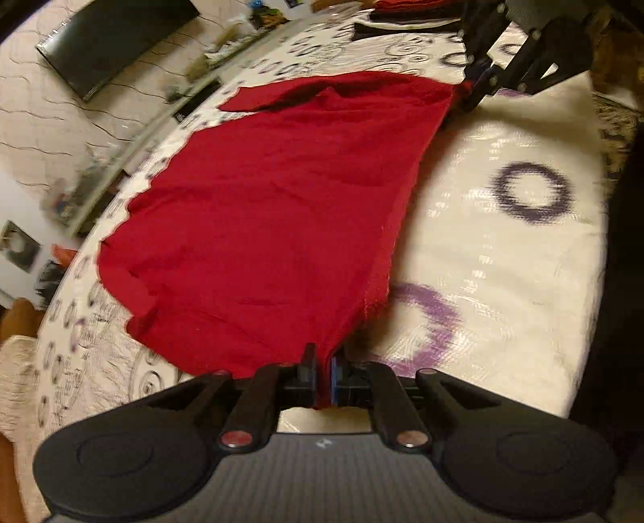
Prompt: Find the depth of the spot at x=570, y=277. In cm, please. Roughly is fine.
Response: That's 14 cm.

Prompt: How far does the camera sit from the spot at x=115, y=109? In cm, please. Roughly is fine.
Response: 149 cm, roughly.

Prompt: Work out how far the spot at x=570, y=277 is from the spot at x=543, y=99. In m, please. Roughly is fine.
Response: Close to 0.22 m.

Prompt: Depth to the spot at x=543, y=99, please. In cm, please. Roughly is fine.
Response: 21 cm.

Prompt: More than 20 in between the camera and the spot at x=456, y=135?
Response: no

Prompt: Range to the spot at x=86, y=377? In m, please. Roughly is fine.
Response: Somewhere near 0.30 m.

